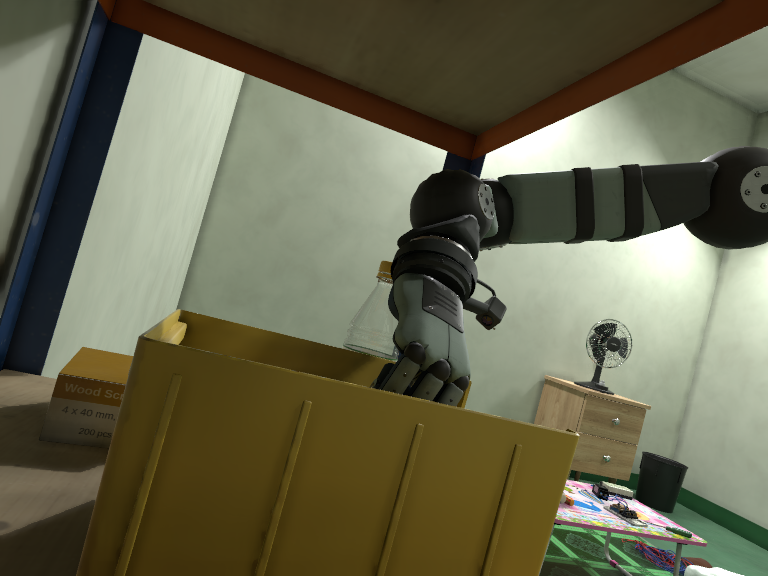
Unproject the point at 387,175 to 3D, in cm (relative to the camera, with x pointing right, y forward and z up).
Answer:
(1.8, 259.5, 59.0)

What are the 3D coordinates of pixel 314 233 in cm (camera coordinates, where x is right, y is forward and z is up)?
(-35.1, 249.8, 27.5)

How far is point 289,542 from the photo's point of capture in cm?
23.3

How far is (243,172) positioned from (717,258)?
9.920 feet

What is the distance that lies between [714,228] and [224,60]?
528 mm

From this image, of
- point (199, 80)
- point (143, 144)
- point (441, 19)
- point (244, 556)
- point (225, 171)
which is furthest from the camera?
point (225, 171)

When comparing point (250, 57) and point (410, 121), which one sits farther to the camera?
point (410, 121)

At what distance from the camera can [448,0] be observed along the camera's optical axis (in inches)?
15.60

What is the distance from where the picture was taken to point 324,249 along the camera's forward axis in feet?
8.253

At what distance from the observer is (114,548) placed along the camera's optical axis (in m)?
0.212

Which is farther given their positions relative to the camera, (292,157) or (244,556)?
(292,157)

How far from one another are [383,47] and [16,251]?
425mm

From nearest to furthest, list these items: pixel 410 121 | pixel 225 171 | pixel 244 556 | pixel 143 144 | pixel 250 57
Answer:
pixel 244 556 → pixel 250 57 → pixel 410 121 → pixel 143 144 → pixel 225 171

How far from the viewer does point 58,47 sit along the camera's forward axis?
18.46 inches

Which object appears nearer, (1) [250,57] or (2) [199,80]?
(1) [250,57]

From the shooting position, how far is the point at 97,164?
0.531 meters

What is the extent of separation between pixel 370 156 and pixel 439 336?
2.367 meters

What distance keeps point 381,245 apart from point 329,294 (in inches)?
14.79

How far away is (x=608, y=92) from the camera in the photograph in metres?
0.412

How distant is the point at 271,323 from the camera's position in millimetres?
2455

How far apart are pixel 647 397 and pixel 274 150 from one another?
269.3 centimetres

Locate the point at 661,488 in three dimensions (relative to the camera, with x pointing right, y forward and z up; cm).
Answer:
(155.6, 277.6, -112.4)

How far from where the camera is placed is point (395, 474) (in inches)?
9.68
